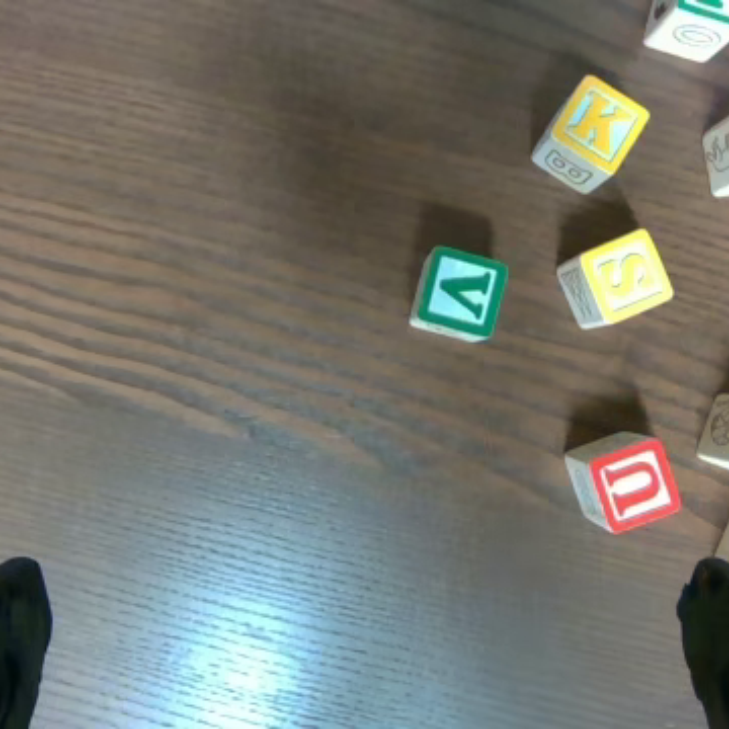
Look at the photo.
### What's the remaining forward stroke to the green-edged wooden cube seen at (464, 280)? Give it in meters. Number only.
0.175

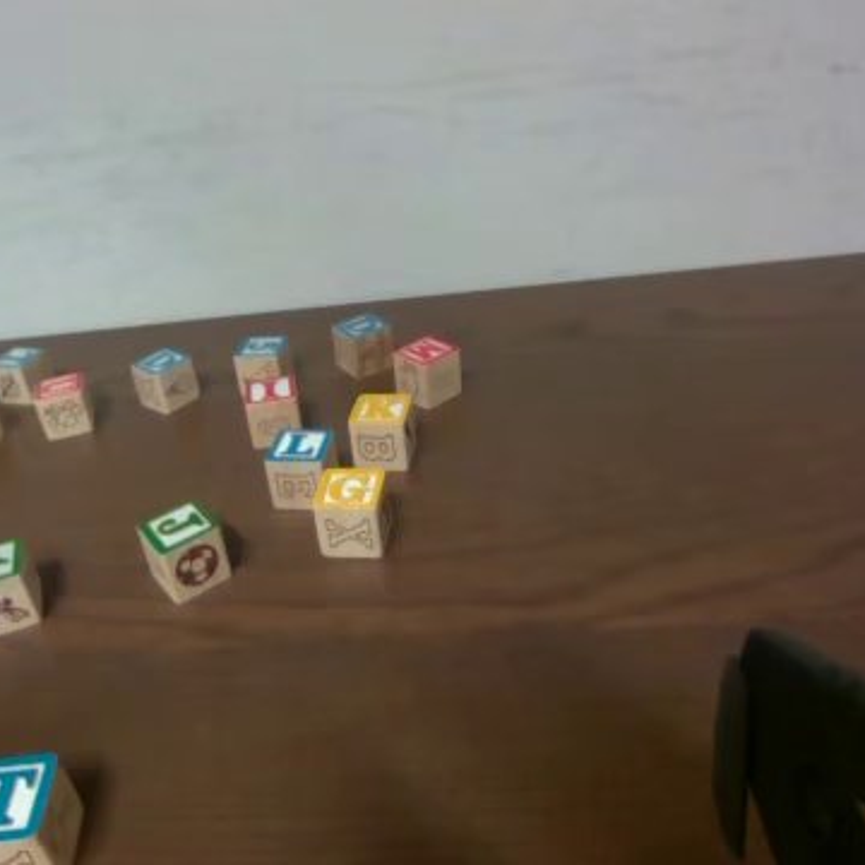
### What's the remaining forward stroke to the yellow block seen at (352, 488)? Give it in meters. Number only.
0.243

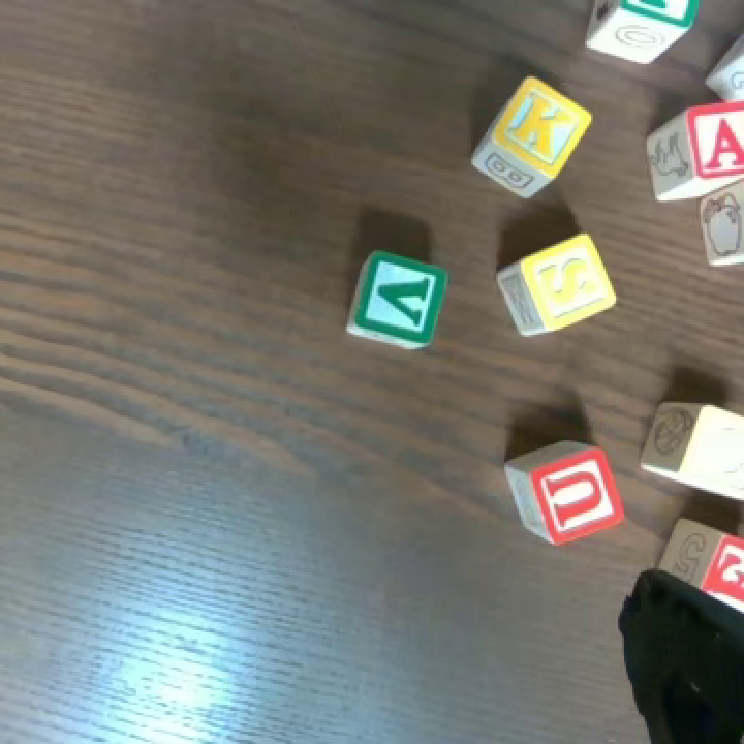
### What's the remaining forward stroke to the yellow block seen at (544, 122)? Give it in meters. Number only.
0.206

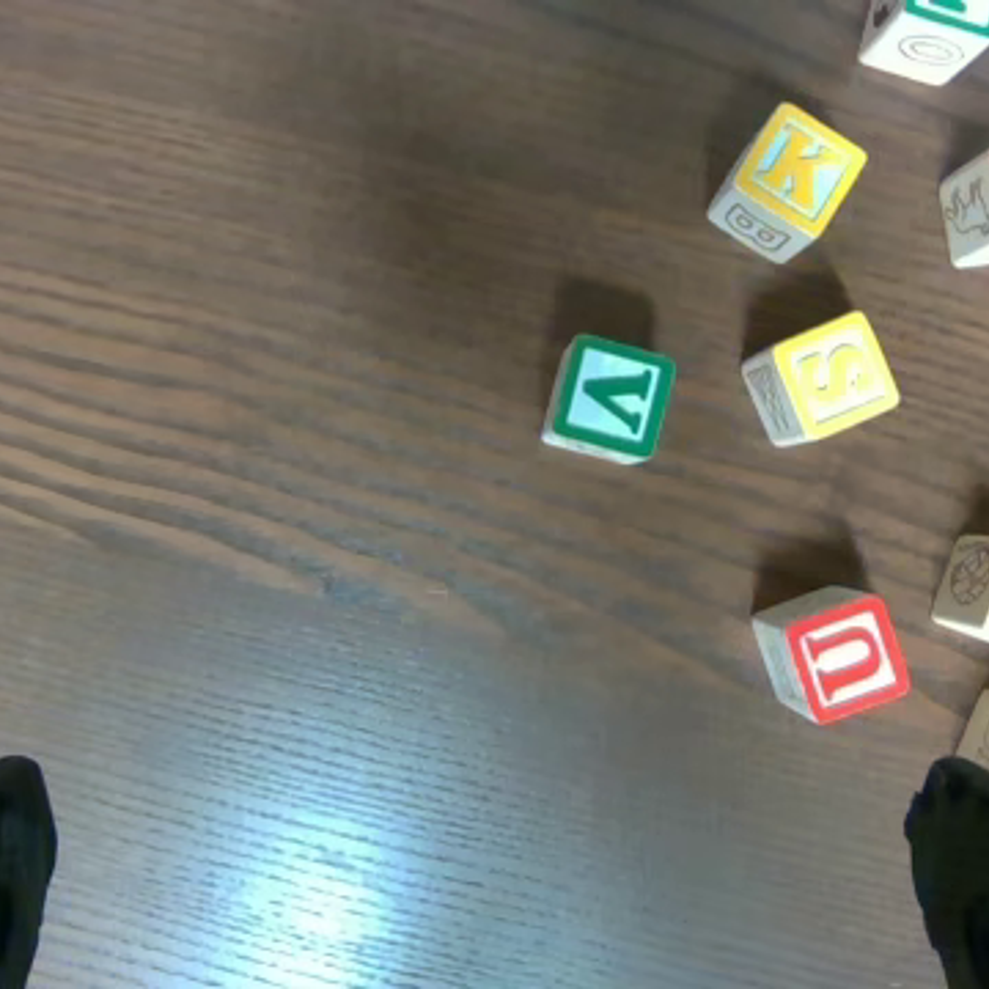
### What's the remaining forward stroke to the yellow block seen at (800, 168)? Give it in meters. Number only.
0.206

